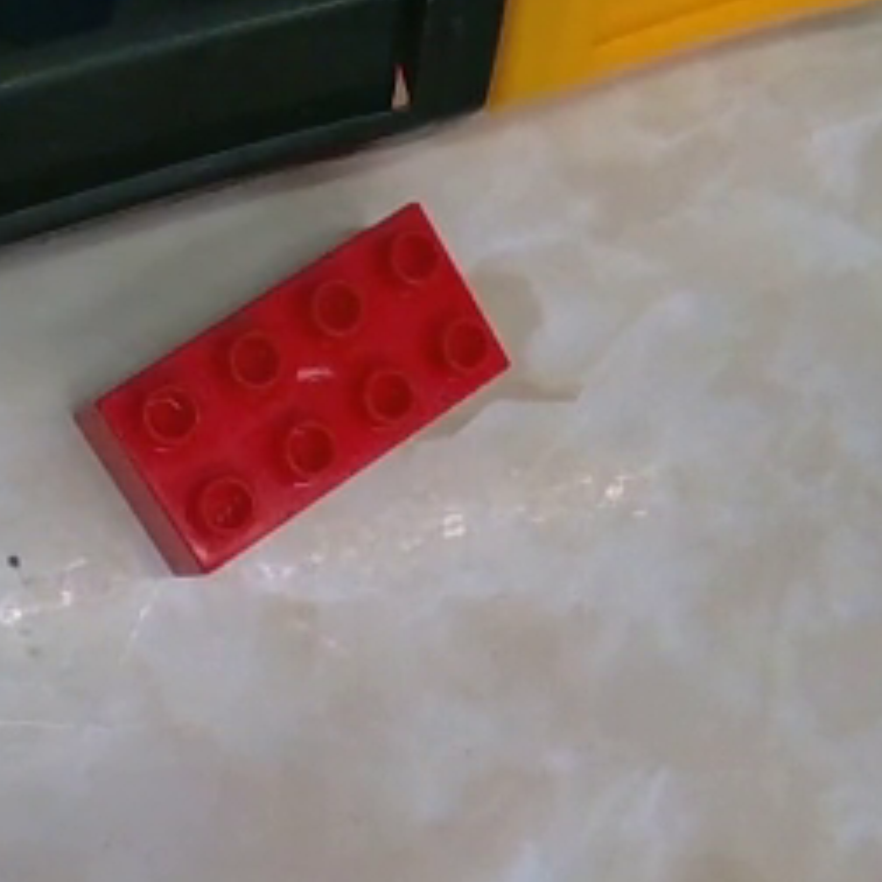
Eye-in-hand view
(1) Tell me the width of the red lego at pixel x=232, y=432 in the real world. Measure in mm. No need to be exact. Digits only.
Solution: 31
